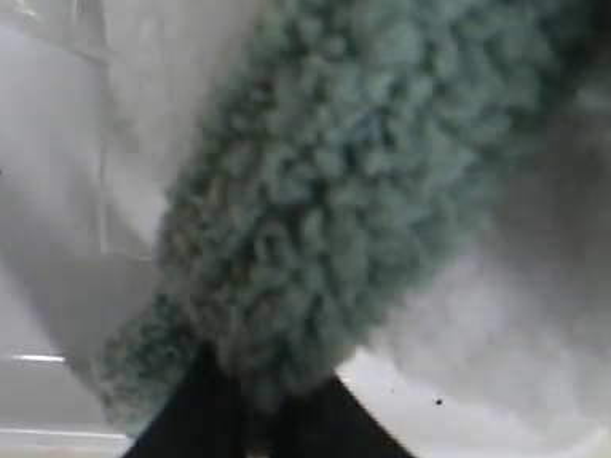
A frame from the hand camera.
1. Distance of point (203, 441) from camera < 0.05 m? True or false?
false
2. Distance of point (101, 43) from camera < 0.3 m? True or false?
true
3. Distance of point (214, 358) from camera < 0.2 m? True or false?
true
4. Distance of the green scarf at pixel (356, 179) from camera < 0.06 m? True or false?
false
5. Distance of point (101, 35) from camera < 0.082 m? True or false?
false
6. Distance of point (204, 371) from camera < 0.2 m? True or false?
true
